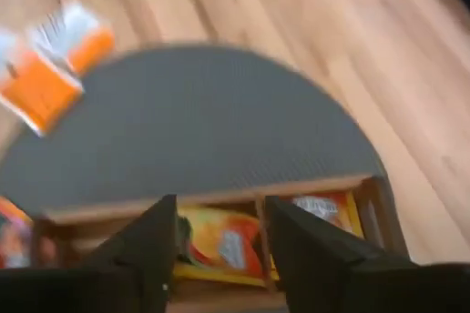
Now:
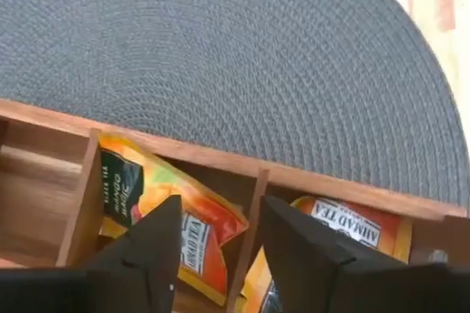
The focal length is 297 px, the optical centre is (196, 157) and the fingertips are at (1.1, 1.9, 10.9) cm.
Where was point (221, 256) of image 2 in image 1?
[254, 253]
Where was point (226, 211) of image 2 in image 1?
[246, 223]
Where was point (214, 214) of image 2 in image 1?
[241, 227]
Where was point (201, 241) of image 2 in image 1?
[239, 246]
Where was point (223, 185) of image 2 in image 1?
[240, 208]
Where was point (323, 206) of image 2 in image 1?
[298, 200]
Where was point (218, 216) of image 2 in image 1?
[244, 228]
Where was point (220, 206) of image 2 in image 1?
[244, 221]
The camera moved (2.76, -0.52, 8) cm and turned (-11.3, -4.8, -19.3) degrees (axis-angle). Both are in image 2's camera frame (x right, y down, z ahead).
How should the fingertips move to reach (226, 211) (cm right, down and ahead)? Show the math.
In image 1: (246, 223)
Lens distortion: small
Without the rotation = (246, 223) rotated by (11.3, 4.8, 19.3) degrees = (255, 182)
Shift in x = 255 - 226 = 29 px
Pixels from centre = 255 - 196 = 59 px
Depth = (focal length * move right - pixels from centre * move ahead) / shift = (297 * 2.76 - 59 * 8) / 29 = (819.72 - 472) / 29 = 347.72 / 29 = 12.0 cm
Right of the camera = (x - centre x) * depth / focal length = (226 - 196) * 12.0 / 297 = 1.2 cm
Down from the camera = (y - centre y) * depth / focal length = (211 - 157) * 12.0 / 297 = 2.2 cm
From the fingertips = (right, down, depth) - fingertips = (1.2, 2.2, 12.0) - (1.1, 1.9, 10.9) = (0.1, 0.3, 1.1) cm
Is that point where the fingertips would close? maybe
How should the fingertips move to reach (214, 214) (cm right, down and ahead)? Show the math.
In image 1: (241, 227)
Lens distortion: small
Without the rotation = (241, 227) rotated by (11.3, 4.8, 19.3) degrees = (249, 183)
Shift in x = 249 - 214 = 35 px
Pixels from centre = 249 - 196 = 53 px
Depth = (focal length * move right - pixels from centre * move ahead) / shift = (297 * 2.76 - 53 * 8) / 35 = (819.72 - 424) / 35 = 395.72 / 35 = 11.3 cm
Right of the camera = (x - centre x) * depth / focal length = (214 - 196) * 11.3 / 297 = 0.7 cm
Down from the camera = (y - centre y) * depth / focal length = (214 - 157) * 11.3 / 297 = 2.2 cm
From the fingertips = (right, down, depth) - fingertips = (0.7, 2.2, 11.3) - (1.1, 1.9, 10.9) = (-0.4, 0.3, 0.4) cm
Is that point where the fingertips would close? yes
